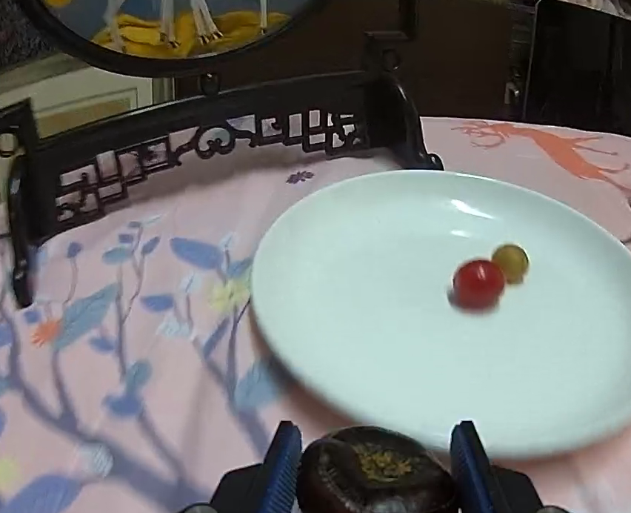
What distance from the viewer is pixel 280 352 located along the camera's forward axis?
206mm

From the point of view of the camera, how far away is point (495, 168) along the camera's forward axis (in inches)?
17.74

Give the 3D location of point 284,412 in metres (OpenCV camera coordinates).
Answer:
(-0.017, 0.076, 0.215)

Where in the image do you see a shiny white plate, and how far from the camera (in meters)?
[374,365], 0.236 meters

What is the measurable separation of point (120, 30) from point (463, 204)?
30.8 centimetres

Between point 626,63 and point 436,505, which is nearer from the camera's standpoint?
point 436,505

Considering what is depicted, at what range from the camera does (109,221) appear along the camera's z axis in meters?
0.372

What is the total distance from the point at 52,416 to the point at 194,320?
107 mm

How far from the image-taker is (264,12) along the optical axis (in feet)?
1.148

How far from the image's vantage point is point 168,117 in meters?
0.362

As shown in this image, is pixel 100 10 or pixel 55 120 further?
pixel 55 120

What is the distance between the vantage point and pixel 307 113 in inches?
16.49

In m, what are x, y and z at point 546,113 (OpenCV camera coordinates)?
(0.574, -0.385, 1.019)

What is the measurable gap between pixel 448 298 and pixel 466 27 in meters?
0.966

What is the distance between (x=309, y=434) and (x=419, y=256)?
15.8 centimetres

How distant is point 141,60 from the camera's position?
12.61 inches

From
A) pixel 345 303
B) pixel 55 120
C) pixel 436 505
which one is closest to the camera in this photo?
pixel 436 505

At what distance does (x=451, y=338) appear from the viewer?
9.80 inches
